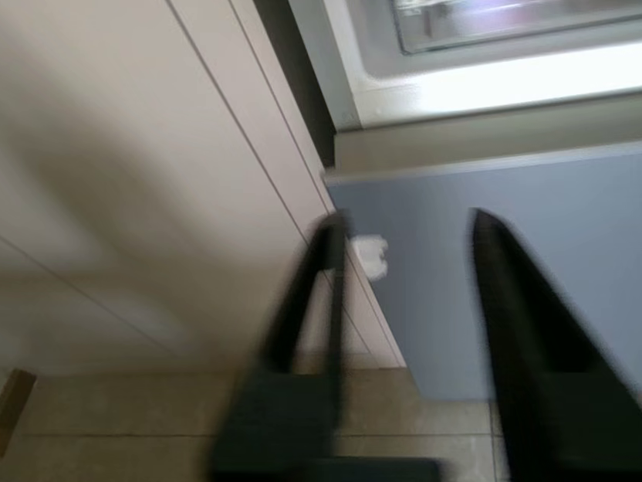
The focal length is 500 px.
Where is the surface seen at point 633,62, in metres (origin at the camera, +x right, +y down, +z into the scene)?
(0.271, -0.156, 0.406)

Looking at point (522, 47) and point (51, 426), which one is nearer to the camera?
point (522, 47)

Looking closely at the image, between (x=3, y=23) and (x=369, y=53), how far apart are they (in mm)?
322

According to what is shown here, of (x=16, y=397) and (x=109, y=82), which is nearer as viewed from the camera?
(x=109, y=82)

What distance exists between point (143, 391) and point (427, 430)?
0.720 meters

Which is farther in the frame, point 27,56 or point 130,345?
point 130,345

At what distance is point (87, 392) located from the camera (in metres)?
1.355

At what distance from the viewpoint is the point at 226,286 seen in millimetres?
857

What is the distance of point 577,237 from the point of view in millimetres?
516

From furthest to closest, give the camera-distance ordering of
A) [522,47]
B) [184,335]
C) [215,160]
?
[184,335]
[215,160]
[522,47]

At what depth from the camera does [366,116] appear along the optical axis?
19.44 inches

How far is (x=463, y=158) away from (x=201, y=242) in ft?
1.418

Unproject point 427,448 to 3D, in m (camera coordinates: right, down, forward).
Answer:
(0.229, 0.441, 1.049)

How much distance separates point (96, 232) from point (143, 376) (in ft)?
2.229

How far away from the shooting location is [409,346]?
0.800 metres

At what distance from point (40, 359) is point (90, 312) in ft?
1.159

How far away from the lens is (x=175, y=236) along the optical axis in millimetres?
738

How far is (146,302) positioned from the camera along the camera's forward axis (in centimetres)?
93.3

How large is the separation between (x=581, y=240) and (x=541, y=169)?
0.443 ft

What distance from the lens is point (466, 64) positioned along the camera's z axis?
0.436 metres

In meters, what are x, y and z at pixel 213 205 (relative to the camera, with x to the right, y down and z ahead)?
(-0.139, -0.047, 0.668)

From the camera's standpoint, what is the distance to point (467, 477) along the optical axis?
996mm

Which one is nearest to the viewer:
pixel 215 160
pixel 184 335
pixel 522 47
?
pixel 522 47
